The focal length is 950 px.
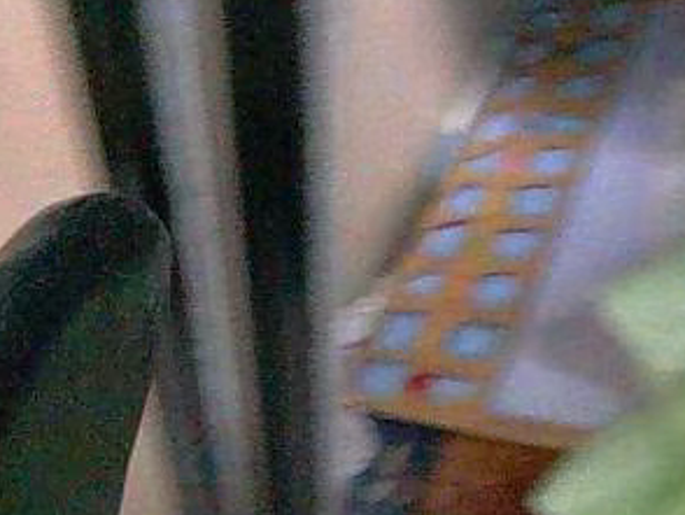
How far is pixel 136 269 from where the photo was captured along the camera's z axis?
93 mm

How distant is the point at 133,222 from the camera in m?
0.096

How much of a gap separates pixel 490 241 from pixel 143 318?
55.3 cm

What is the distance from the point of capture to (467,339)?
1.980ft

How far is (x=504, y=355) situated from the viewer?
0.582 metres

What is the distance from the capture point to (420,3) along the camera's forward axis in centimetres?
58.0

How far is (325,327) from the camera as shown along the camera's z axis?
1.521 feet

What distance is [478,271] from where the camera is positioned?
62.9 centimetres

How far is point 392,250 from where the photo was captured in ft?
2.240

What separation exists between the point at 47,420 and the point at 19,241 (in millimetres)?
20

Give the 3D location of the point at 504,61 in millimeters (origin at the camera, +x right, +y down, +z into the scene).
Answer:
(126, -152, 725)

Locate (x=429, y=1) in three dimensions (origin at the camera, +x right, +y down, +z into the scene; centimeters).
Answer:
(5.5, -16.1, 58.7)

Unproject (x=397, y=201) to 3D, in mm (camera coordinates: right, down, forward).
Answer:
(39, -40, 665)

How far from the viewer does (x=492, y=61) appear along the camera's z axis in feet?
2.315

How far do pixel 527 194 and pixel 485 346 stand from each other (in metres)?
0.117
